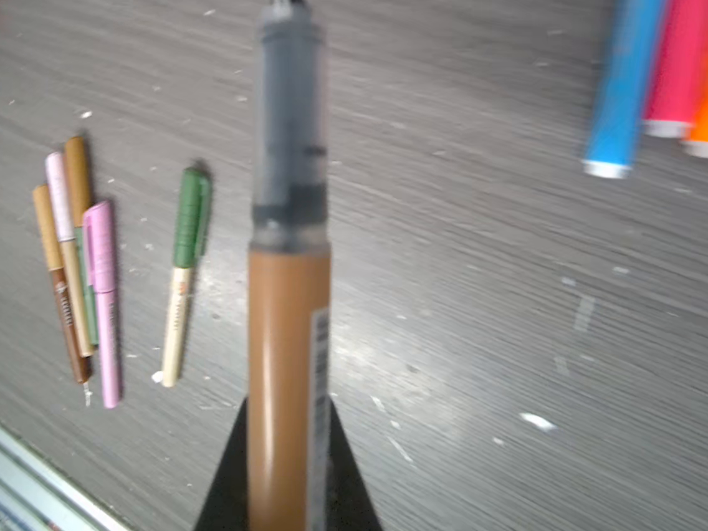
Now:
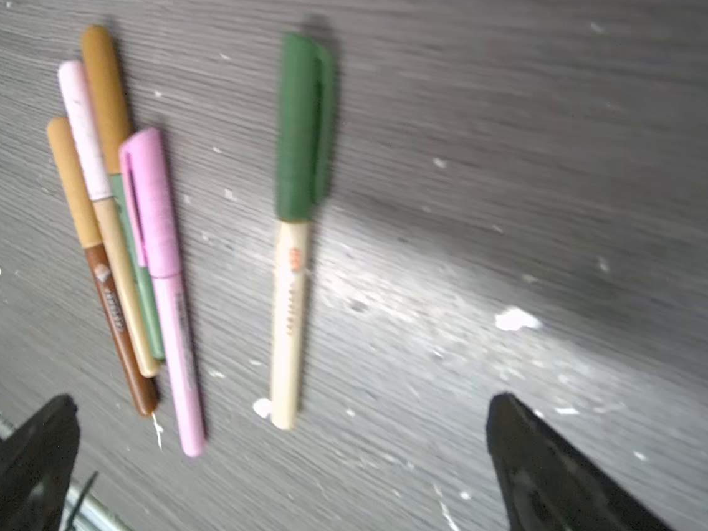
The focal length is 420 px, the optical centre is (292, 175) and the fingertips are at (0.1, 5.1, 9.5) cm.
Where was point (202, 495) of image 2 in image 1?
[114, 437]
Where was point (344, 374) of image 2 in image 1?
[205, 355]
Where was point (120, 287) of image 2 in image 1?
[72, 297]
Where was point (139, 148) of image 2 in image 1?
[96, 214]
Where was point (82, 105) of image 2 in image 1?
[60, 181]
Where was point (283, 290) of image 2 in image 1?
[173, 304]
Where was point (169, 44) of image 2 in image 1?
[120, 154]
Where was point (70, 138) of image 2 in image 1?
[49, 199]
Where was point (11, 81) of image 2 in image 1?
[6, 151]
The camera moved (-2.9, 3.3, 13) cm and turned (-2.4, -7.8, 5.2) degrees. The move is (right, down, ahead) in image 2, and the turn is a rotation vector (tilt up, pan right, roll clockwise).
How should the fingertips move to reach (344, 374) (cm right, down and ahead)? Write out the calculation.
In image 1: (205, 355)
Lens distortion: small
With the camera's turn undone = (205, 355) rotated by (2.4, 7.8, -5.2) degrees = (279, 336)
Parallax in x = 279 - 344 = -65 px
Pixels from centre = 279 - 292 = -13 px
Depth = (focal length * move right - pixels from centre * move ahead) / parallax = (420 * (-2.9) - (-13) * 13) / (-65) = (-1218 - (-169)) / (-65) = -1049 / (-65) = 16.1 cm
Right of the camera ~ 2.0 cm
Down from the camera ~ 7.2 cm
From the fingertips = (right, down, depth) - fingertips = (2.0, 7.2, 16.1) - (0.1, 5.1, 9.5) = (1.9, 2.1, 6.6) cm
Would the fingertips close on that exact spot? no
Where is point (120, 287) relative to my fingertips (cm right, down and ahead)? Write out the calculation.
In image 1: (72, 297)
Lens distortion: small
With the camera's turn undone = (72, 297) rotated by (2.4, 7.8, -5.2) degrees = (152, 287)
Parallax in x = 152 - 120 = 32 px
Pixels from centre = 152 - 292 = -140 px
Depth = (focal length * move right - pixels from centre * move ahead) / parallax = (420 * (-2.9) - (-140) * 13) / 32 = (-1218 - (-1820)) / 32 = 602 / 32 = 18.8 cm
Right of the camera ~ -7.7 cm
Down from the camera ~ 4.7 cm
From the fingertips = (right, down, depth) - fingertips = (-7.7, 4.7, 18.8) - (0.1, 5.1, 9.5) = (-7.8, -0.4, 9.3) cm
Would the fingertips close on that exact spot? no
